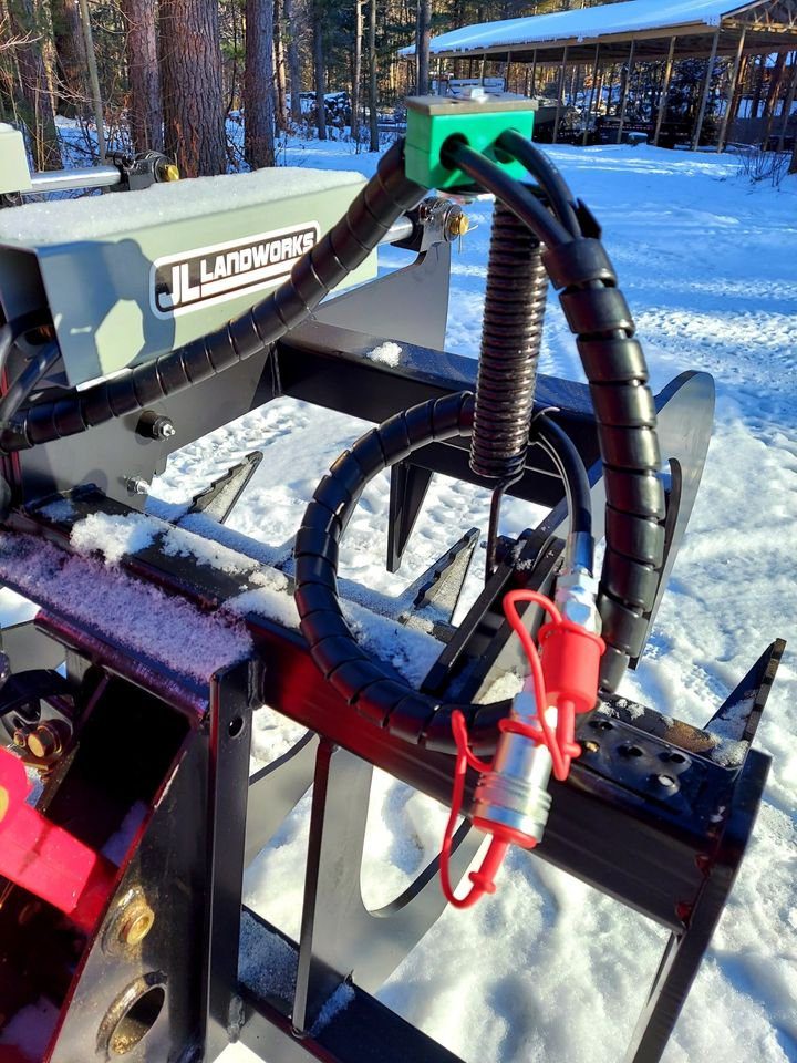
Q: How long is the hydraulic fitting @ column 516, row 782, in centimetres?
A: 10.0
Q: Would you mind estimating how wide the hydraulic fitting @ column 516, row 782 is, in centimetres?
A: 4.5
